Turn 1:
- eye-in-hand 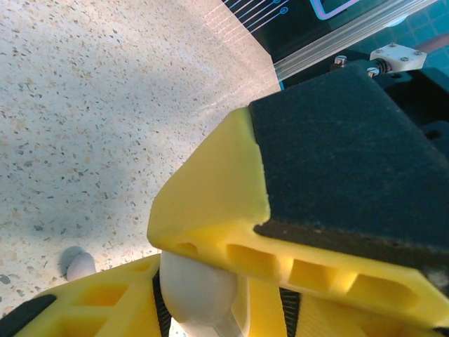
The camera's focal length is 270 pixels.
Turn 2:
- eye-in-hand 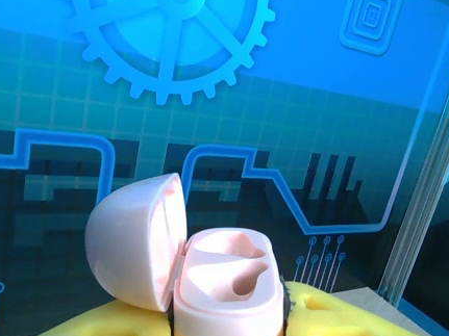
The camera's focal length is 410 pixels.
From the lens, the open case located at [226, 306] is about 6.7 cm away.
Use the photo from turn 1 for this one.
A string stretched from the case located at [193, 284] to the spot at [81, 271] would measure 10.7 cm.
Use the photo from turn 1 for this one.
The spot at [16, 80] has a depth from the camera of 15.6 cm.
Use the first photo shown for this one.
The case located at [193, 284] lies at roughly 6.2 cm from the camera.
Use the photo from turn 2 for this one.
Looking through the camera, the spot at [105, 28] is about 47.2 cm away.
